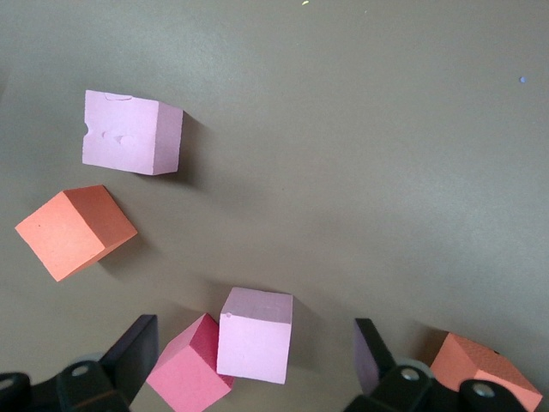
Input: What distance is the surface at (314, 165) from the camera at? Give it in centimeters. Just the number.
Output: 32.0
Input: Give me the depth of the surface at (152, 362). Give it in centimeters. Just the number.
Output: 14.6
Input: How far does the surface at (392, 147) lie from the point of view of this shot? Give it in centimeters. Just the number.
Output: 31.1
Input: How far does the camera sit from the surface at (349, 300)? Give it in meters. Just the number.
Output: 0.340
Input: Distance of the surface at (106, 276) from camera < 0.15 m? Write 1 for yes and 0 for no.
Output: 0
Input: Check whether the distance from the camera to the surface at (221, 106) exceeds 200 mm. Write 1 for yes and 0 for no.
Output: 1
